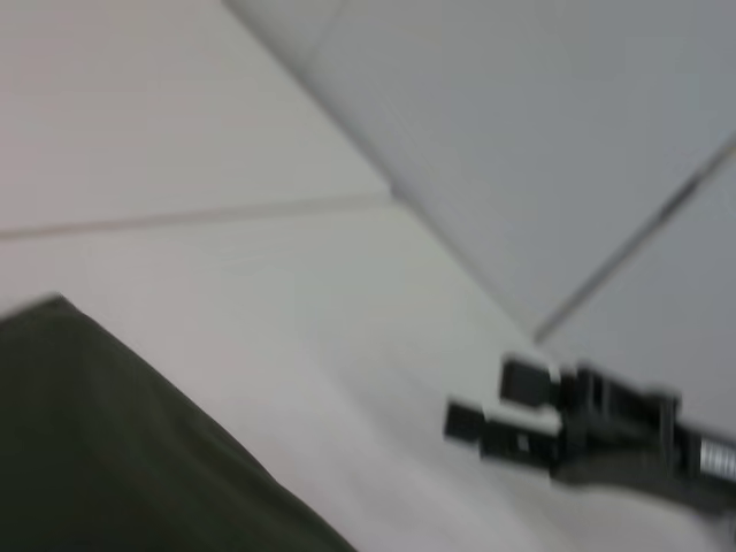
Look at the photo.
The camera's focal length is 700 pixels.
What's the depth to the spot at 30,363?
Around 0.317 m.

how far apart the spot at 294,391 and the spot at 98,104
I'd say 0.262 m.

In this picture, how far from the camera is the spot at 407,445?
Estimated at 0.467 m.

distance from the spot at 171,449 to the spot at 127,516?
It comes to 0.041 m.

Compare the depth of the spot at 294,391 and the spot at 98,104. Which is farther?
The spot at 98,104 is more distant.

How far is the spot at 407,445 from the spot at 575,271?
It's about 0.303 m.

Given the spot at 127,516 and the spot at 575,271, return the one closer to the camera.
The spot at 127,516 is closest.

